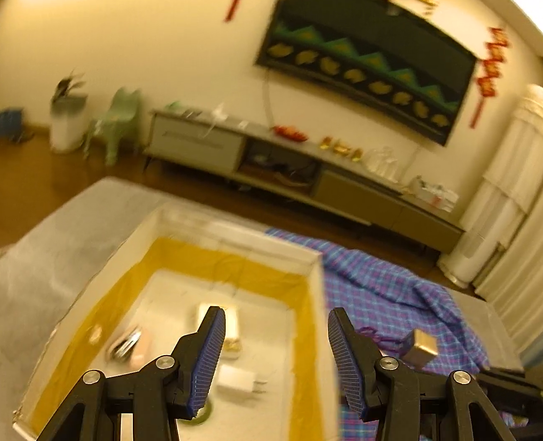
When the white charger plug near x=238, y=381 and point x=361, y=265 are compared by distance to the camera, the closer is the white charger plug near x=238, y=381.
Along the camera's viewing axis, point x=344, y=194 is 58.8 inches out.
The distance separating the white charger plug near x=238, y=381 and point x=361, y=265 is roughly 15.6 inches.
